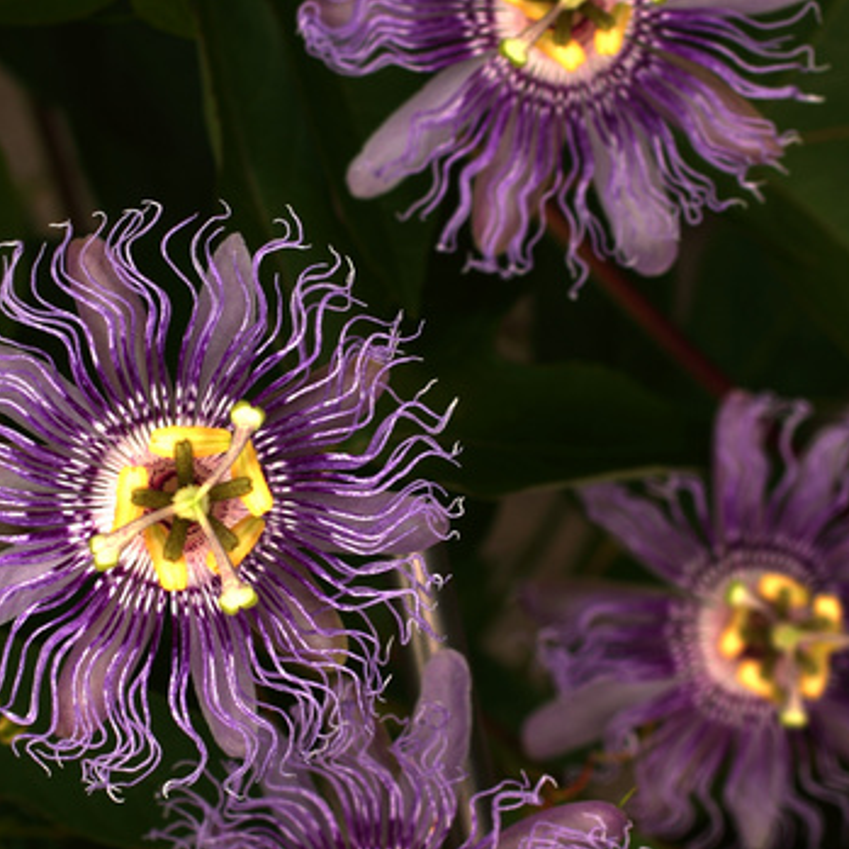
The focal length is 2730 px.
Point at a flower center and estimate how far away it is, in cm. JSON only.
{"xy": [190, 507], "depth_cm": 35.3}
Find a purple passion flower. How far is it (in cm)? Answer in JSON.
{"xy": [169, 495], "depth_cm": 35.9}
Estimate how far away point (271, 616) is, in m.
0.359
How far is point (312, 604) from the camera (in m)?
0.360
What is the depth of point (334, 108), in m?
0.398
